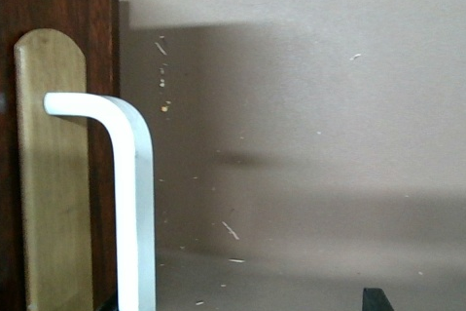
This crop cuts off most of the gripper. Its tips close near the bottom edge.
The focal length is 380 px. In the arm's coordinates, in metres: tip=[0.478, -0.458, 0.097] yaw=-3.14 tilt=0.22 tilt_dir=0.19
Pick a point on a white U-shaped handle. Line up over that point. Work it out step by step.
White U-shaped handle: at (125, 125)
Spot straight below the gripper: (294, 222)
Error right in the image: about -0.030 m
Error up in the image: about 0.077 m
Image right, in the arm's axes = (cos(yaw), sin(yaw)) = (cos(-3.14), sin(-3.14)) = (-1.000, -0.002)
Image up, in the arm's axes = (-sin(yaw), cos(yaw)) = (0.002, -1.000)
Move = error right * image right + error up * image up = -0.030 * (-1.000, -0.002) + 0.077 * (0.002, -1.000) = (0.030, -0.077) m
Target = tip + move = (0.478, -0.458) + (0.030, -0.077) = (0.508, -0.535) m
Length of the move = sqrt(0.030^2 + (-0.077)^2) = 0.083 m
Lined up to begin with (within 0.02 m)? 0.083 >= 0.02, so no
